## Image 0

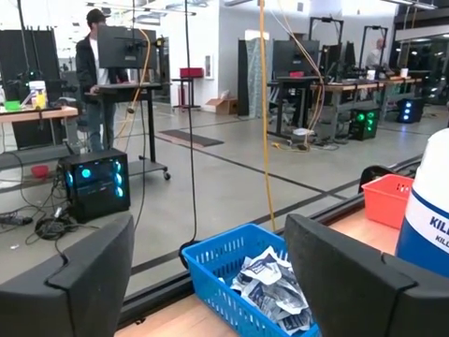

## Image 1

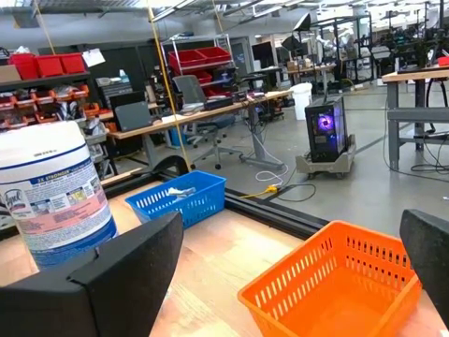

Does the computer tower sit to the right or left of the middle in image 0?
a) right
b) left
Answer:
b)
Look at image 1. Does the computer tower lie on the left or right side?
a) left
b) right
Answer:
b)
